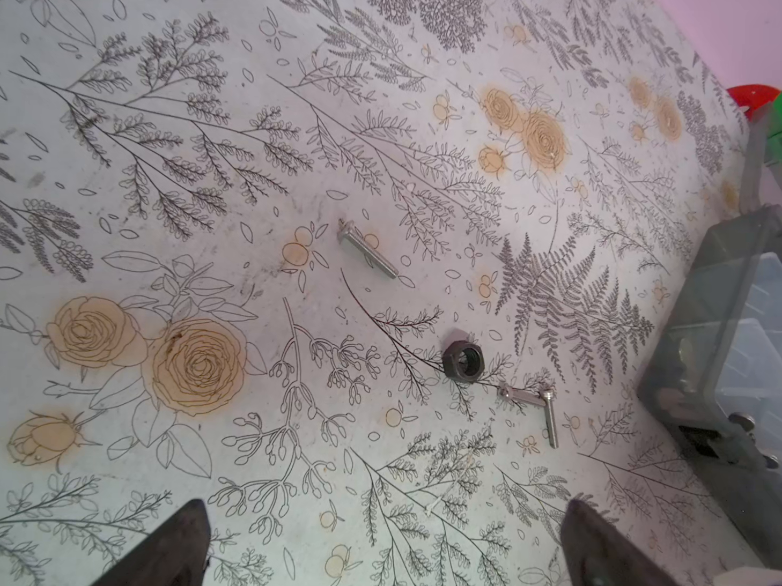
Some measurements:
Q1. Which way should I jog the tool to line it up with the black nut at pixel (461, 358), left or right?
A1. Confirmed: right.

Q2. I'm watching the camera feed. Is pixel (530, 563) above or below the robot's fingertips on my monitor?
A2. In the picture, pixel (530, 563) is below the robot's fingertips.

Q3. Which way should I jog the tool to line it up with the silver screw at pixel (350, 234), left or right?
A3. Confirmed: left.

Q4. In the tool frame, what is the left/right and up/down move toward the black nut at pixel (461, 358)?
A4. Move 4.1 centimeters right and 3.0 centimeters down.

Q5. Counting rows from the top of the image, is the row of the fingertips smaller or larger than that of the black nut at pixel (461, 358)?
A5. The row number is larger for the fingertips.

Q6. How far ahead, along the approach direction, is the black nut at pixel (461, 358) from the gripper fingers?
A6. Around 11.1 centimeters forward.

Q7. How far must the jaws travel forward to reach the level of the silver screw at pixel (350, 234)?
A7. 12.4 centimeters or so.

